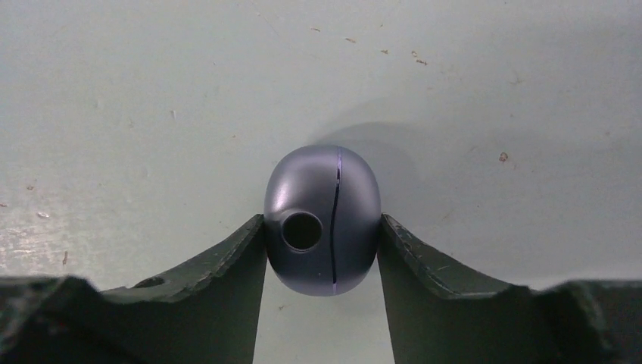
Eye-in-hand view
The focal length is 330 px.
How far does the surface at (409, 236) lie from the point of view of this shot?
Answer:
The depth is 113 millimeters.
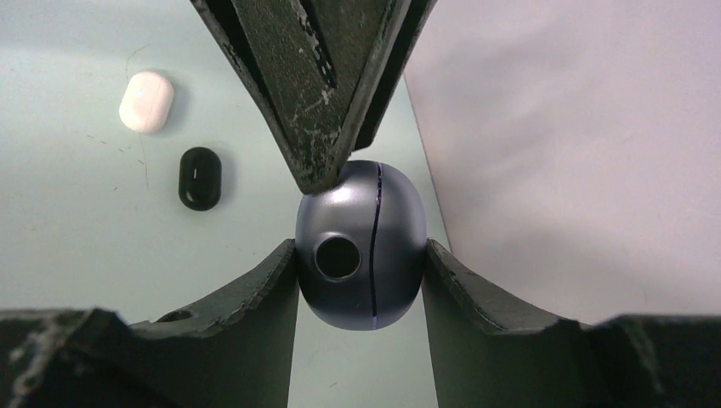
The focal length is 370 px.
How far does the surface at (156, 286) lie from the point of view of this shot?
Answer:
The depth is 332 millimeters.
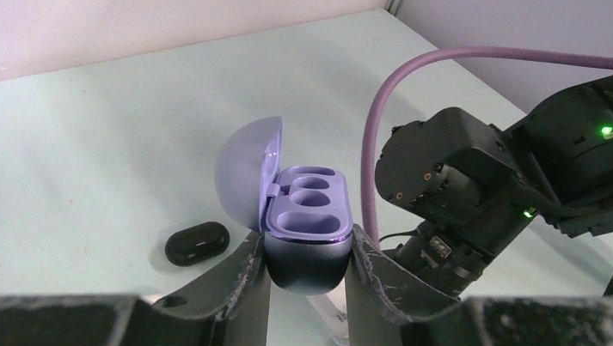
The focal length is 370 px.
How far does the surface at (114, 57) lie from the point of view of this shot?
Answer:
The depth is 582 millimeters.
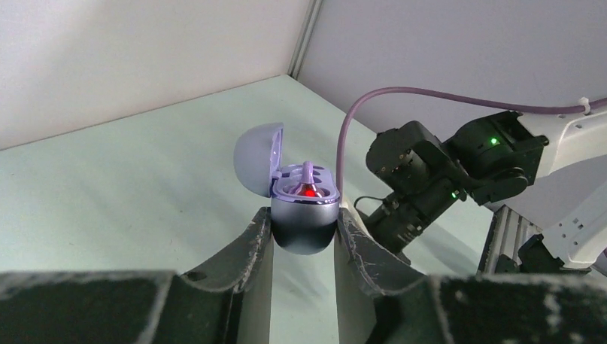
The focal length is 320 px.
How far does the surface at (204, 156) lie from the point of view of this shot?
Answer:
The depth is 627 millimeters.
